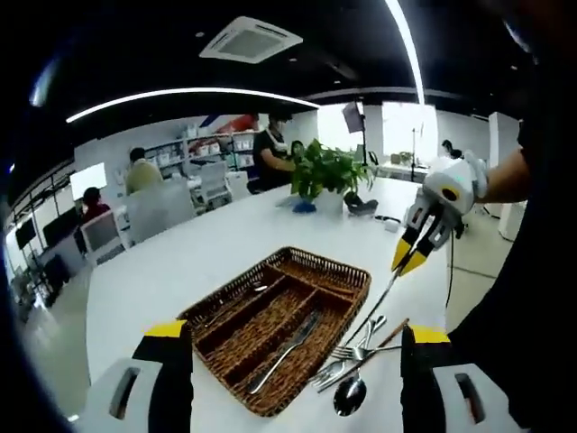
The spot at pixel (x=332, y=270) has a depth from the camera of 17.9 inches.
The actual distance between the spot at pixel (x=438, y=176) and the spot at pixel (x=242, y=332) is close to 16.0 inches.
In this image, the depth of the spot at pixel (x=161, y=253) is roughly 24.5 inches.
